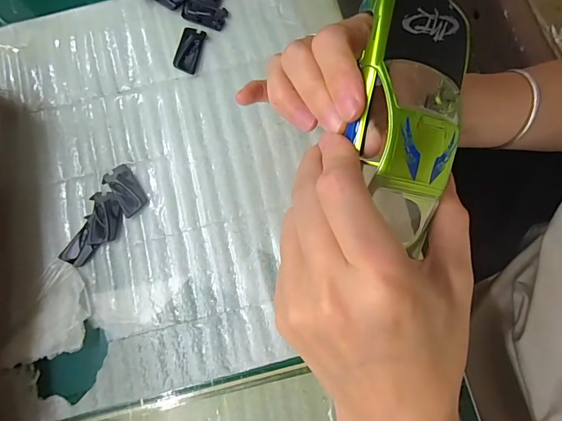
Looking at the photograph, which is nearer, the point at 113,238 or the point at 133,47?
the point at 113,238

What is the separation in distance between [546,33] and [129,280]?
20.90 inches

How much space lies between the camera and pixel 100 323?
0.221 meters

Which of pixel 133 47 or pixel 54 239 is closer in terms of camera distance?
pixel 54 239

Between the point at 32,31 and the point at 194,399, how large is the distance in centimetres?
28.1

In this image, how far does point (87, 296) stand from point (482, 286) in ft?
1.073

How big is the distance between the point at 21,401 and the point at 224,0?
29.2 centimetres

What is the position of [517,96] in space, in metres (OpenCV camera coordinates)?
(0.161, -0.078, 0.245)

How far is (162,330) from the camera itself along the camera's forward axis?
0.217 m

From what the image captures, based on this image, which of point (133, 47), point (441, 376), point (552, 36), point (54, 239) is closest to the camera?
point (441, 376)

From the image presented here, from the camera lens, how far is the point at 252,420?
0.676 ft

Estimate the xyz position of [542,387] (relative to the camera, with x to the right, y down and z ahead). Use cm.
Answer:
(19.9, 13.5, 27.4)

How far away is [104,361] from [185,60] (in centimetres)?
20.2

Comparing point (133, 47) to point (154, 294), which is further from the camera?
point (133, 47)

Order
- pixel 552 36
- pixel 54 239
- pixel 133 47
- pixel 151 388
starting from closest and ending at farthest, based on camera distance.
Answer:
pixel 151 388 → pixel 54 239 → pixel 133 47 → pixel 552 36

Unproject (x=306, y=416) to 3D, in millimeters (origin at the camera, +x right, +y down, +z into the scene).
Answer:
(15, 117, 205)

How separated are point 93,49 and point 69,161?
8.5 cm

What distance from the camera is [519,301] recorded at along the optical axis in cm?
30.5

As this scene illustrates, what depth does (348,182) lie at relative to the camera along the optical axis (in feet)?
0.408

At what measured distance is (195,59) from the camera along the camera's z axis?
0.253 meters

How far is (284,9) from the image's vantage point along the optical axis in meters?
0.263

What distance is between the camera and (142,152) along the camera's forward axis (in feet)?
0.798

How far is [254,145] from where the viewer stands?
0.788 ft
